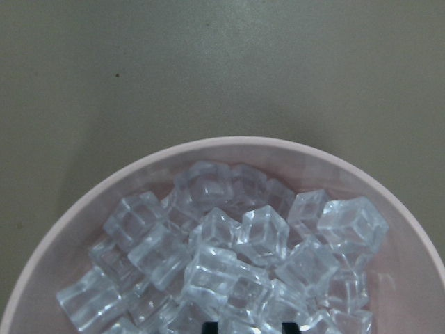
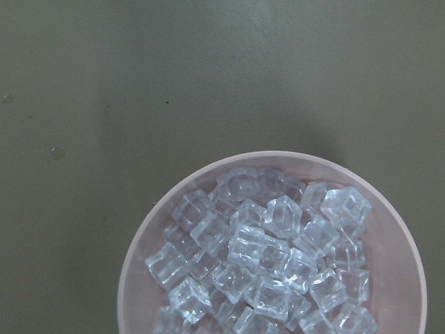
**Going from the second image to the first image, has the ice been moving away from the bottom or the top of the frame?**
the bottom

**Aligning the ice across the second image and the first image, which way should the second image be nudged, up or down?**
up

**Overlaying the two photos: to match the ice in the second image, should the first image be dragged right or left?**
left

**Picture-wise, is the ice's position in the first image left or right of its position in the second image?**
right

